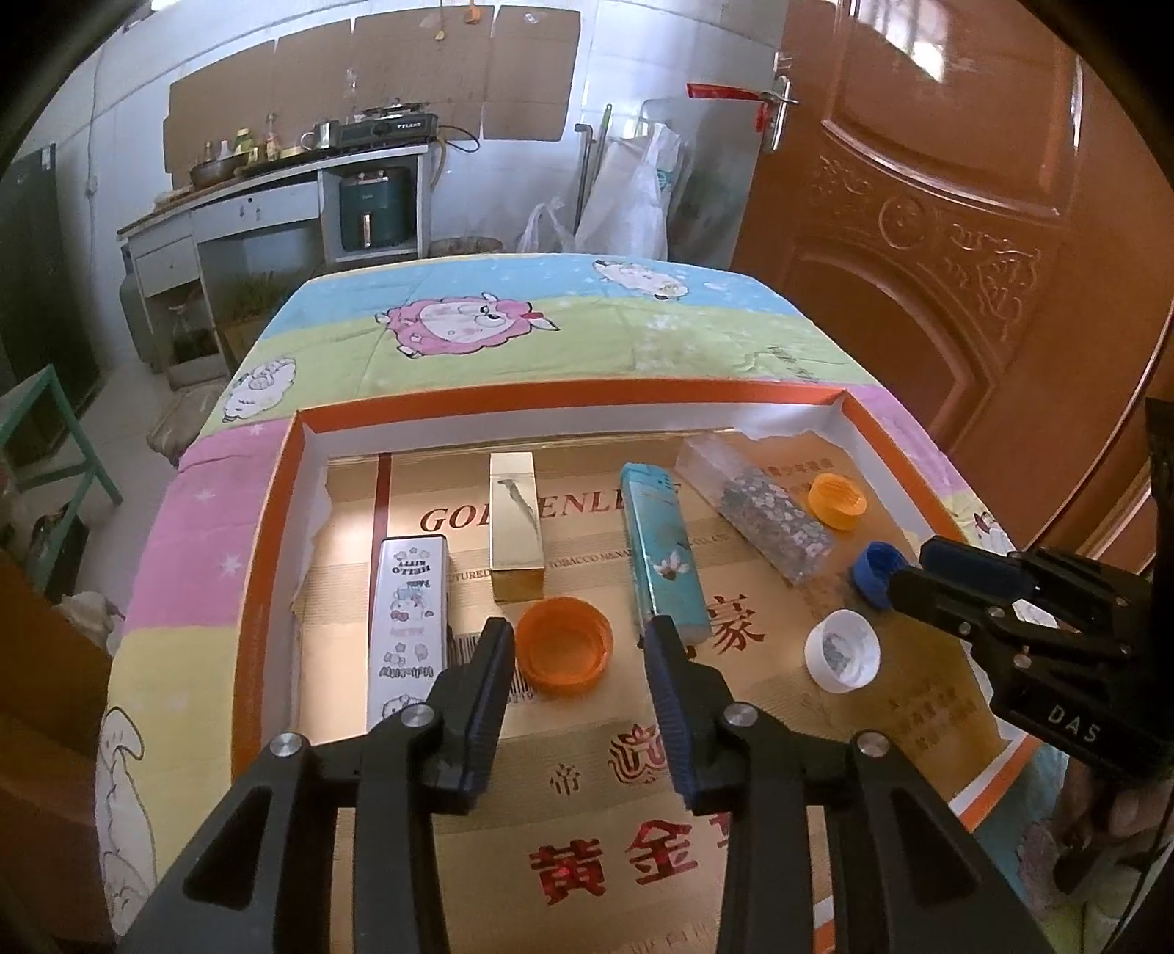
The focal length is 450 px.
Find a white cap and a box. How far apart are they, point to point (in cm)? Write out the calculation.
White cap: at (841, 650), depth ≈ 14.8 cm
Box: at (515, 531), depth ≈ 15.3 cm
Gap in the image plane ≈ 13.1 cm
Depth gap = 15.3 − 14.8 = 0.5 cm
Straight-line distance = √(gap in the image plane² + depth gap²) = √(13.1² + 0.5²) = 13.1 cm
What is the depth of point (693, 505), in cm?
19.5
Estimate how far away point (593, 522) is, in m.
0.18
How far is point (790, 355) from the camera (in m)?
0.34
